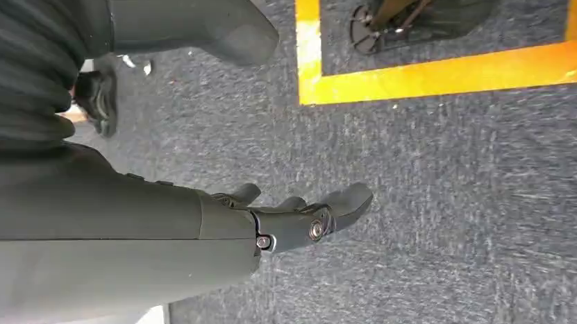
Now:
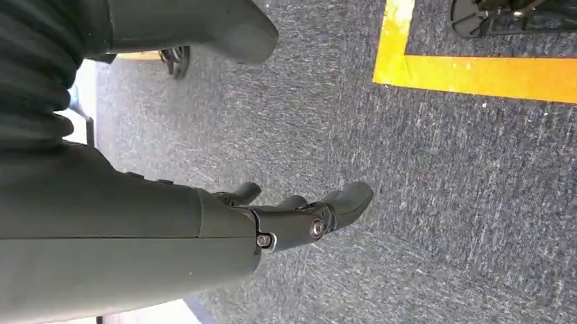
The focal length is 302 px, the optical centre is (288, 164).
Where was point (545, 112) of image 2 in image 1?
[440, 103]
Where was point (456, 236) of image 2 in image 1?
[401, 224]
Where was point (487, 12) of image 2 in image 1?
[377, 33]
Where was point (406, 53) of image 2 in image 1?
[323, 74]
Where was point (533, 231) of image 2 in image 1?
[458, 202]
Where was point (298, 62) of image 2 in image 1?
[229, 98]
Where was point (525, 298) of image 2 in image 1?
[468, 262]
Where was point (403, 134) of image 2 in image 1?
[336, 144]
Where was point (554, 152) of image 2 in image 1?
[455, 134]
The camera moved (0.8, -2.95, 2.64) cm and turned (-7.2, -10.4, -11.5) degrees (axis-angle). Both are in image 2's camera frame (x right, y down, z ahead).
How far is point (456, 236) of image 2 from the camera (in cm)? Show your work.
Match in image 1: (401, 224)
Lens distortion: small
With the camera's turn undone = (401, 224) rotated by (7.2, 10.4, 11.5) degrees = (453, 217)
Disparity in y = 217 - 236 = -19 px
Pixels from centre = 217 - 164 = 53 px
Depth = (focal length * move down - pixels from centre * move ahead) / disparity = (302 * (-2.95) - 53 * 2.64) / (-19) = (-890.9 - 139.92) / (-19) = -1030.82 / (-19) = 54.3 cm
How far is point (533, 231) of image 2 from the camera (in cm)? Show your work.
Match in image 1: (458, 202)
Lens distortion: small
With the camera's turn undone = (458, 202) rotated by (7.2, 10.4, 11.5) degrees = (526, 209)
Disparity in y = 209 - 231 = -22 px
Pixels from centre = 209 - 164 = 45 px
Depth = (focal length * move down - pixels from centre * move ahead) / disparity = (302 * (-2.95) - 45 * 2.64) / (-22) = (-890.9 - 118.8) / (-22) = -1009.7 / (-22) = 45.9 cm
